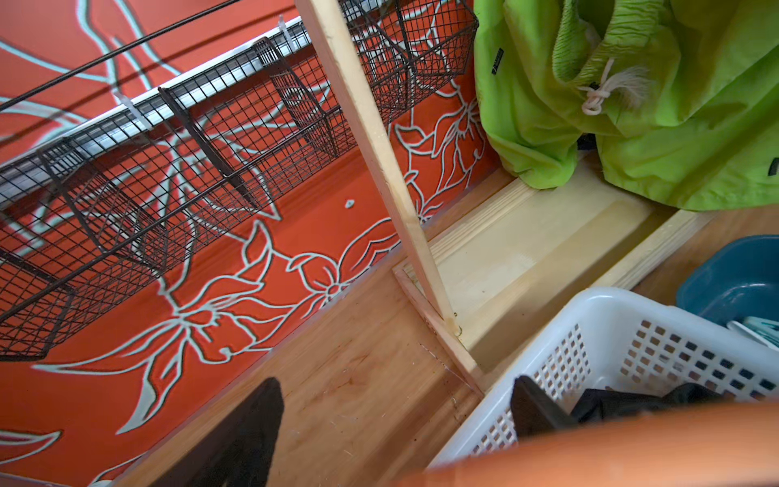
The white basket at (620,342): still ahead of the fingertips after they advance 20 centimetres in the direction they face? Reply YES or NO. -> NO
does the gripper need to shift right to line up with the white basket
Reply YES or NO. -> YES
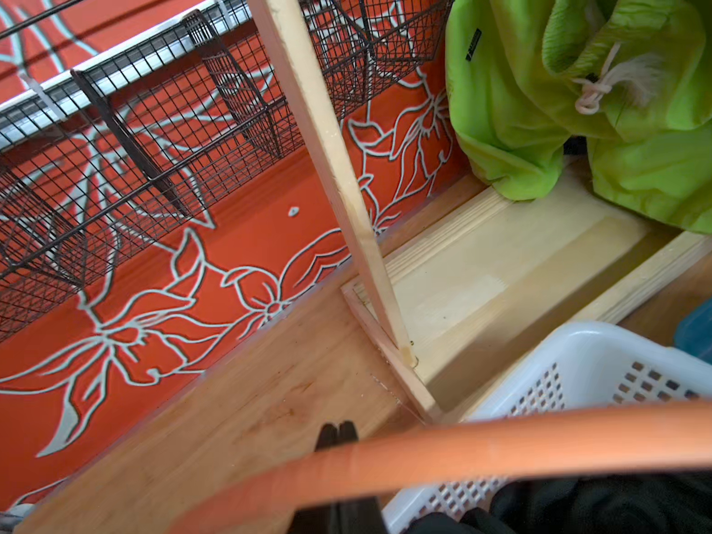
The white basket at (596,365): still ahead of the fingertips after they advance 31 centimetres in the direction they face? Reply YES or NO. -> NO
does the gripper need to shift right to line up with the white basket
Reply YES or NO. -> YES
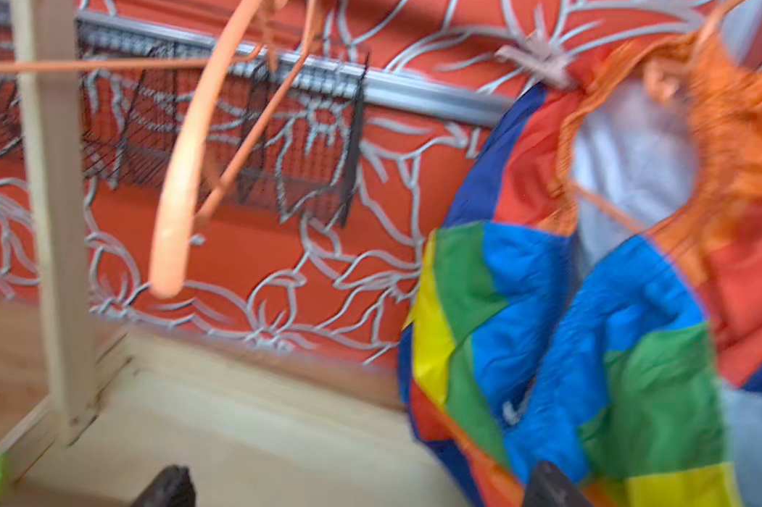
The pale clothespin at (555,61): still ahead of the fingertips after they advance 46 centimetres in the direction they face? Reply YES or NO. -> NO
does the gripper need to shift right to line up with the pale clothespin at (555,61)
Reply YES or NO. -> YES
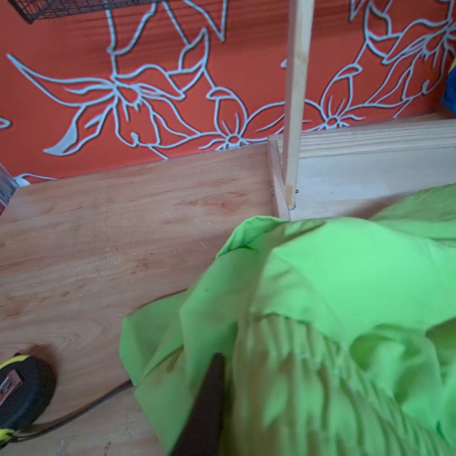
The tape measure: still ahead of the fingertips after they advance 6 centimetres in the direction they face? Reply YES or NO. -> YES
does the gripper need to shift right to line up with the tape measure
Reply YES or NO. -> NO
